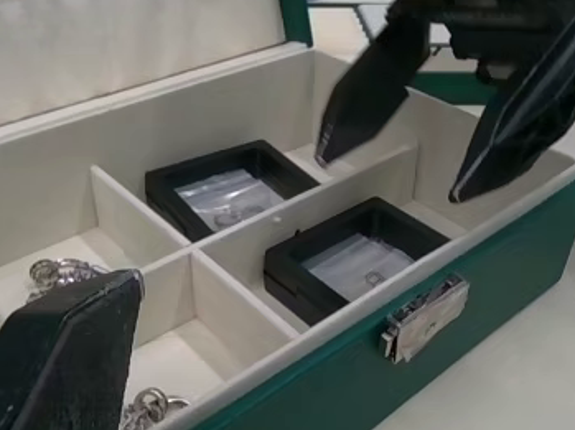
Can you tell if pixel <188, 71> is more than 800 millimetres away from the camera? (yes/no)
Answer:
No
What's the distance from my viewpoint to pixel <183, 25>? A rough figure will do. Reply in plain English.
Answer:
Somewhere near 328 millimetres.
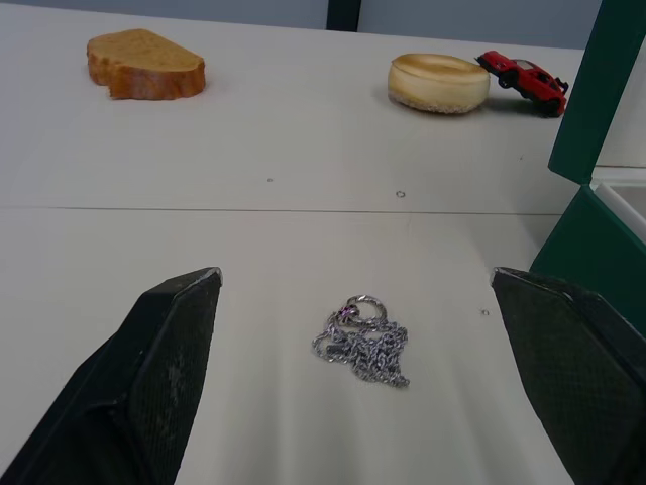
Can you tell if pixel <287, 191> is more than 600 millimetres away from the camera? (yes/no)
Answer:
No
What's the distance from my viewpoint to pixel <132, 351>? A rough figure will do. Reply in plain English.
Answer:
Somewhere near 63 millimetres.
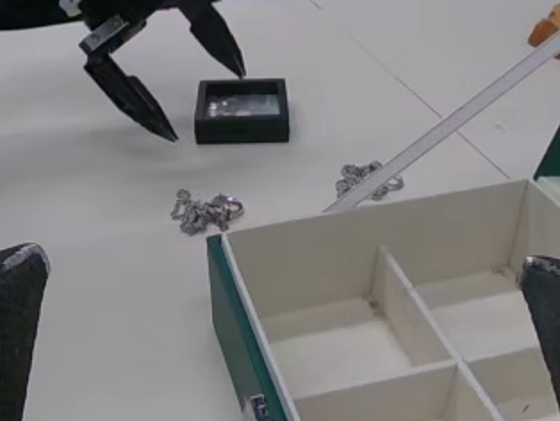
Can you tell if pixel <229, 236> is more than 510 millimetres away from the camera? (yes/no)
Answer:
No
What's the distance from my viewpoint to pixel <279, 138>? A rough figure will do. Reply in plain English.
Answer:
Somewhere near 514 millimetres.
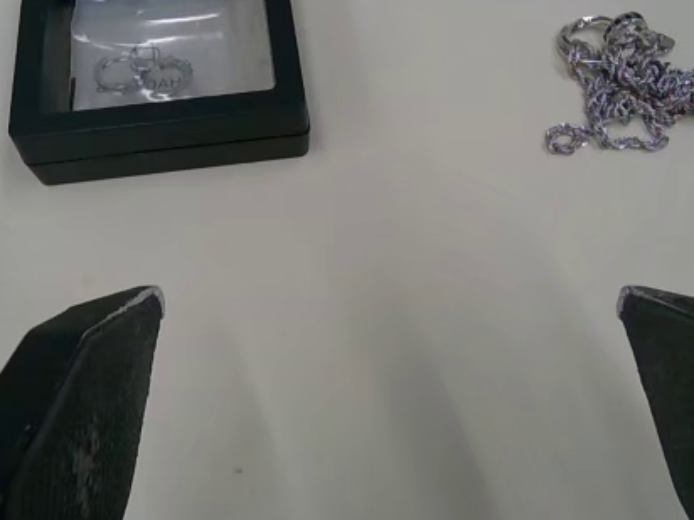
Can you tell if pixel <182, 241> is more than 80 millimetres away from the camera? (yes/no)
Answer:
Yes
What's the distance from my viewpoint to pixel <551, 162>? A rough figure will do. Reply in plain English.
Answer:
Somewhere near 173 millimetres.
